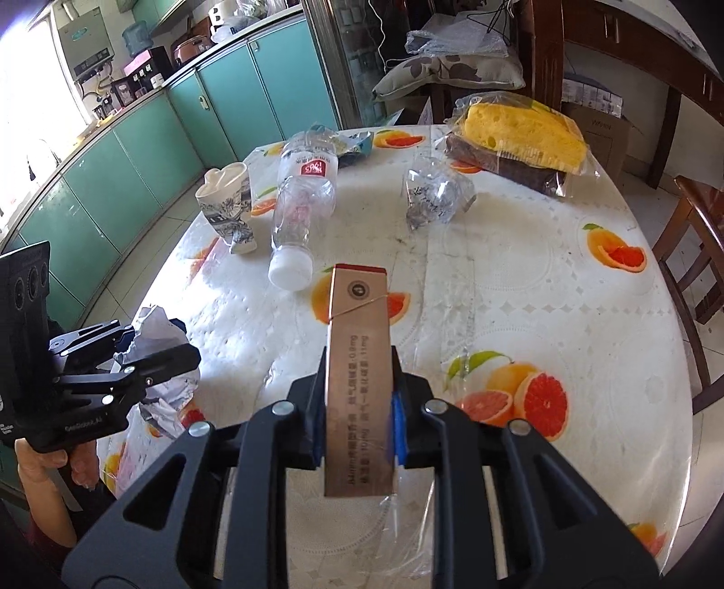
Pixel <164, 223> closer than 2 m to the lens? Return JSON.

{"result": true}

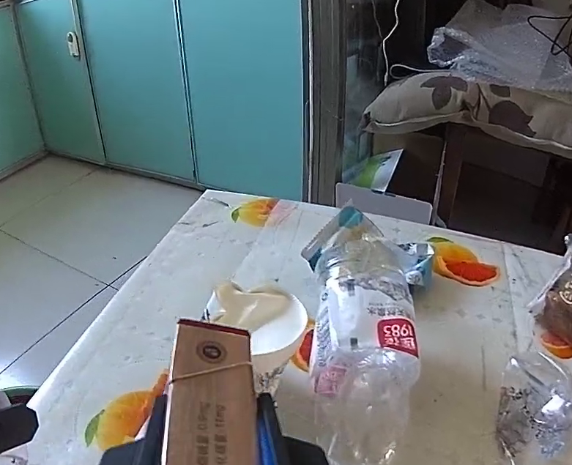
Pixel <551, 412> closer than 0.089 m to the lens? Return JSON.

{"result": false}

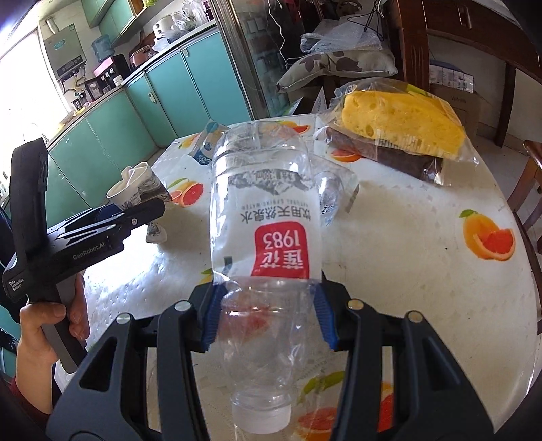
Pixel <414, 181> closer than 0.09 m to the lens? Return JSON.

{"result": false}

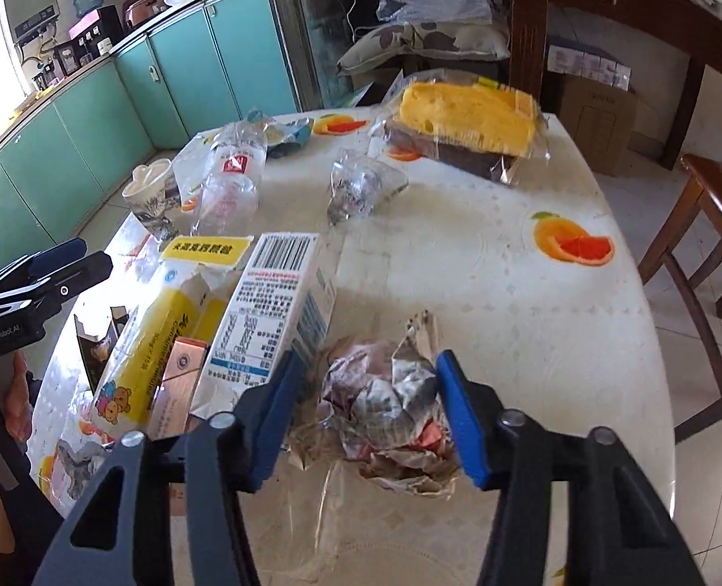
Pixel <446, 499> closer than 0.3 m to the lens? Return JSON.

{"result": true}

